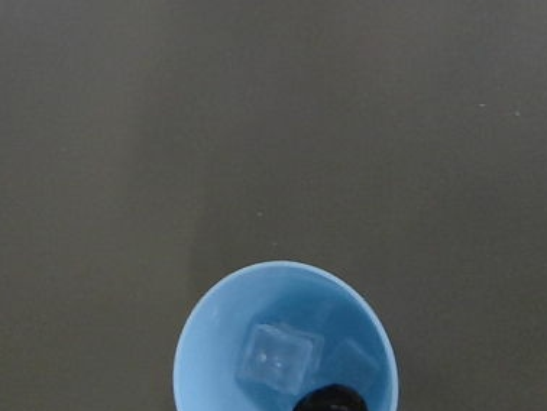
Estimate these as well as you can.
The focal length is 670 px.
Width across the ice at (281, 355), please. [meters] Just about 0.031 m.
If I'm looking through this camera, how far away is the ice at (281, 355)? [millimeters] Somewhere near 282 mm.
